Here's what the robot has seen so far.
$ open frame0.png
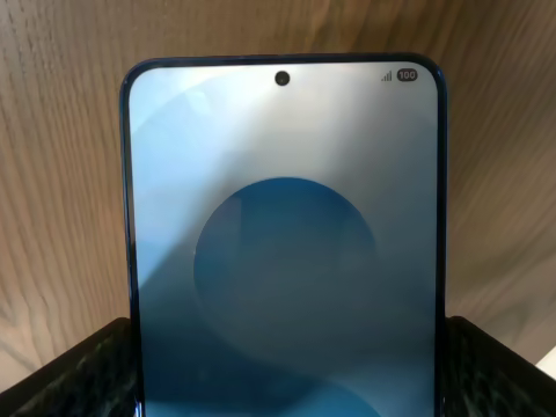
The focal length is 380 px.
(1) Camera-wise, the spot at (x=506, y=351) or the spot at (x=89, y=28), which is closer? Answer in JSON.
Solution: {"value": "spot at (x=506, y=351)"}
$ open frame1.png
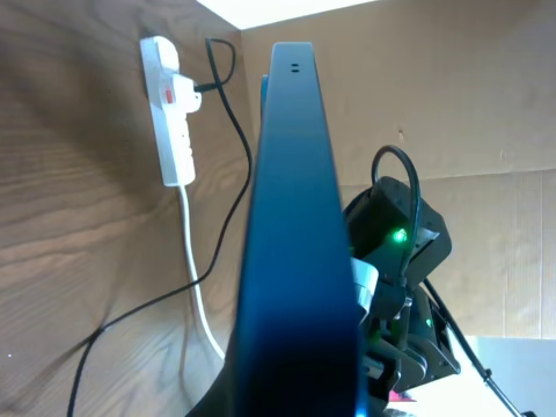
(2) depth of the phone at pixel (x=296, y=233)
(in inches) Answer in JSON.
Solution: {"value_in": 2.5}
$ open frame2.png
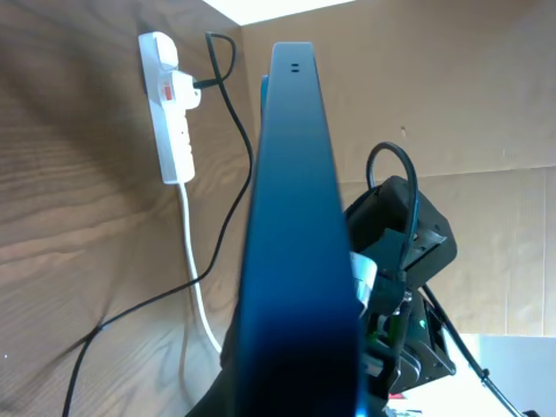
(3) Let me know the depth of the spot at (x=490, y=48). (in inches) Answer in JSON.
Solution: {"value_in": 31.8}
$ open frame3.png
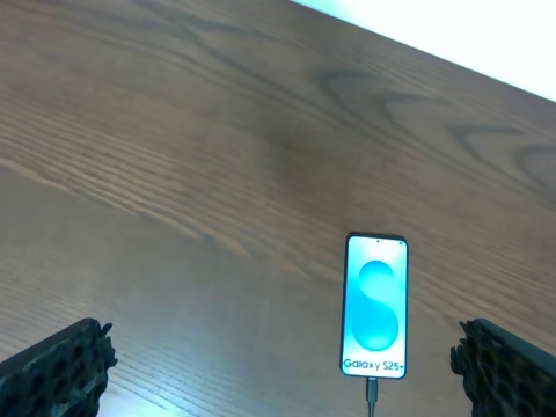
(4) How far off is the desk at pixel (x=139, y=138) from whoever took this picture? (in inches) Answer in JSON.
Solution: {"value_in": 18.0}
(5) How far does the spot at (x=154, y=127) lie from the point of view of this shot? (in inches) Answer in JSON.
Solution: {"value_in": 18.2}
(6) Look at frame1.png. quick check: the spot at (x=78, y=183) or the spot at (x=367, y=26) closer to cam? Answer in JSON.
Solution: {"value": "spot at (x=78, y=183)"}
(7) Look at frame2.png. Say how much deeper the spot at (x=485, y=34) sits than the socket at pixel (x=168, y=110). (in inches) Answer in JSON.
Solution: {"value_in": 11.2}
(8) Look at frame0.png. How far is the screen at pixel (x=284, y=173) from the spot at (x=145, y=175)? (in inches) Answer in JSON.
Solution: {"value_in": 1.2}
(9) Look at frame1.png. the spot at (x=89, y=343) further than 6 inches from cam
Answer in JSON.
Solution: {"value": true}
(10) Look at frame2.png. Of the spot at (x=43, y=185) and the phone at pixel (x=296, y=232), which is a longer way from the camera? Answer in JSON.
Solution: {"value": "spot at (x=43, y=185)"}
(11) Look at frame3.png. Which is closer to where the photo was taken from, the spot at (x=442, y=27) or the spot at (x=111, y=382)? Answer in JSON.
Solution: {"value": "spot at (x=111, y=382)"}
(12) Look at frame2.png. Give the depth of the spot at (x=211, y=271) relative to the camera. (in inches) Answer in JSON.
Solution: {"value_in": 26.5}
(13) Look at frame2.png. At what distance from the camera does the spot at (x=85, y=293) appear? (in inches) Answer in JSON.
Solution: {"value_in": 15.0}
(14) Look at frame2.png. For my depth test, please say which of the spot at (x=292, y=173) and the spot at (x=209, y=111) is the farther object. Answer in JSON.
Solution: {"value": "spot at (x=209, y=111)"}
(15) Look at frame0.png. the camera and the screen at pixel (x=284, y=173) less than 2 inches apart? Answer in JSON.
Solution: {"value": false}
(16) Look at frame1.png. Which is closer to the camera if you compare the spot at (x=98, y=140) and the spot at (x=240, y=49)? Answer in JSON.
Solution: {"value": "spot at (x=98, y=140)"}
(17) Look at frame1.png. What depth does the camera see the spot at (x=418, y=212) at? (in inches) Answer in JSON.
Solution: {"value_in": 9.8}
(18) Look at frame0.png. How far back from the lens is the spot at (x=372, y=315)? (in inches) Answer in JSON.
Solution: {"value_in": 3.4}
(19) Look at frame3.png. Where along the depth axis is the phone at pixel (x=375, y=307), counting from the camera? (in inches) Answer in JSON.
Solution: {"value_in": 17.0}
